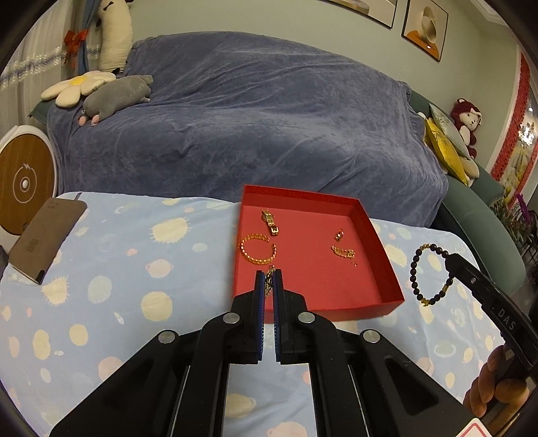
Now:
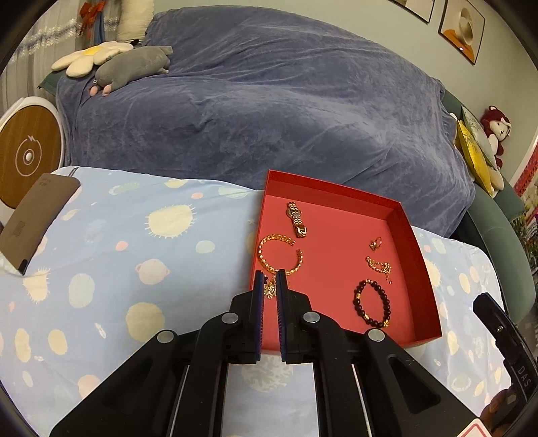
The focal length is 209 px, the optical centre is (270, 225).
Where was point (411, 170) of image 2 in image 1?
[380, 172]
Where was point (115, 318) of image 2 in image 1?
[131, 306]
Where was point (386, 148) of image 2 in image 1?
[354, 154]
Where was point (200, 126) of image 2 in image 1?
[184, 151]
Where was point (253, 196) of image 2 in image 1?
[234, 207]
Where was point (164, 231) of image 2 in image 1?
[166, 238]
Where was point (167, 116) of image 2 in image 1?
[153, 143]
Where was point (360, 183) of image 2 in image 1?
[332, 189]
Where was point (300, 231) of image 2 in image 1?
[273, 230]
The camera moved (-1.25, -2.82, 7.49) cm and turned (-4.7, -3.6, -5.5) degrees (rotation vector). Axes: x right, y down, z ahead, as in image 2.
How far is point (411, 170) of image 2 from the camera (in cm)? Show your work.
In image 1: (380, 172)
Lens distortion: too large to triangulate
Depth by eye ≈ 69.9 cm
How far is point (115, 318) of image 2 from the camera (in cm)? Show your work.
In image 1: (131, 306)
Lens distortion: too large to triangulate
Depth by eye ≈ 16.2 cm
